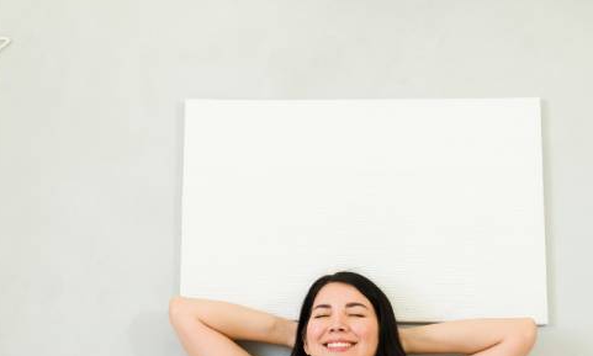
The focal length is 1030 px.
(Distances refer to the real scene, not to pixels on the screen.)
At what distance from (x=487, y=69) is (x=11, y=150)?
111cm

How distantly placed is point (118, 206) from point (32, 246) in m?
0.21

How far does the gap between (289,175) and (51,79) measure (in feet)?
2.01

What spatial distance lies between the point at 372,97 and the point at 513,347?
647 mm

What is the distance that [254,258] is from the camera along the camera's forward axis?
7.47 ft

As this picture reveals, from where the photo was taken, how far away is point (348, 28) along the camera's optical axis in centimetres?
240

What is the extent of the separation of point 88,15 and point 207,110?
1.27 feet

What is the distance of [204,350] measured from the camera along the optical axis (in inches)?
84.1

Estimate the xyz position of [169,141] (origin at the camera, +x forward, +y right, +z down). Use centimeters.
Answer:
(237, -29, -8)

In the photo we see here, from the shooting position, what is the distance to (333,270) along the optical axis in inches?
89.2

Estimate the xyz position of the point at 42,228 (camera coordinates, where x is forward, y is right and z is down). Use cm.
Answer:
(236, -57, 11)

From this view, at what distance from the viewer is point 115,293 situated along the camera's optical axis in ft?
7.59

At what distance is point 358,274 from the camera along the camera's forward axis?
7.29 ft

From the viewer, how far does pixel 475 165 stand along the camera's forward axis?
90.1 inches

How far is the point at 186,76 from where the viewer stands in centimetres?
241

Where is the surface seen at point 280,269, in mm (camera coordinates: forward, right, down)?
(2268, -35, 199)

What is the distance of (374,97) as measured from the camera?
236 cm

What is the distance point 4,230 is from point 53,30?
485 millimetres
